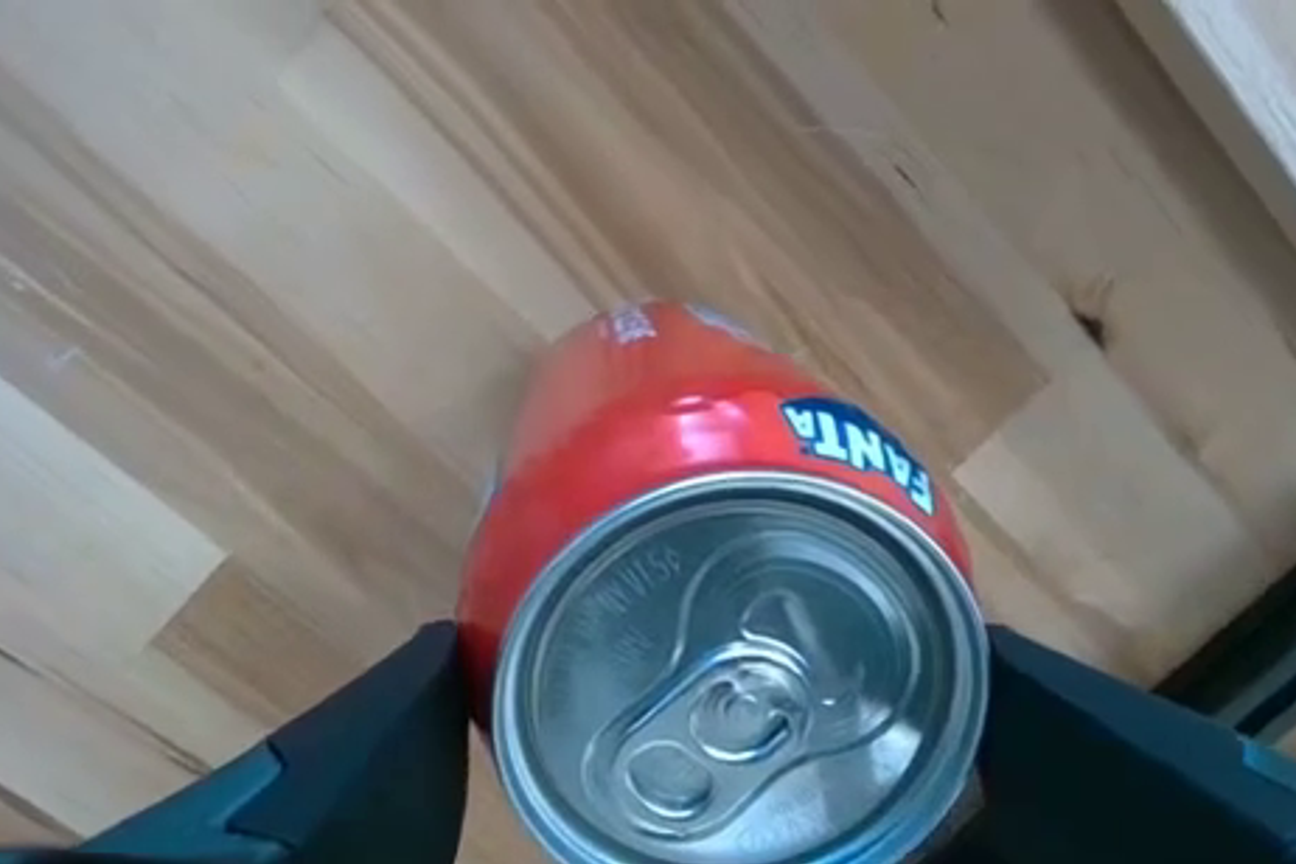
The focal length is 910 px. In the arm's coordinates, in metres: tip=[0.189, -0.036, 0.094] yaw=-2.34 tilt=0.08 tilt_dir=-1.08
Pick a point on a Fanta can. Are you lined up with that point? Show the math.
Fanta can: pixel (705, 674)
Spot straight below the gripper: (741, 661)
Gap right in the image ≈ -0.005 m
Gap up in the image ≈ 0.005 m
Image right, in the arm's axes = (cos(yaw), sin(yaw)) = (cos(-2.34), sin(-2.34)) = (-0.696, -0.718)
Image up, in the arm's axes = (-sin(yaw), cos(yaw)) = (0.718, -0.696)
Move = gap right × image right + gap up × image up = -0.005 × (-0.696, -0.718) + 0.005 × (0.718, -0.696) = (0.007, 0.000) m
Goal = tip + move = (0.189, -0.036) + (0.007, 0.000) = (0.196, -0.036) m
Length of the move = √(0.007² + 0.000²) = 0.007 m
Lined up (within 0.02 m)? 0.007 < 0.02, so yes
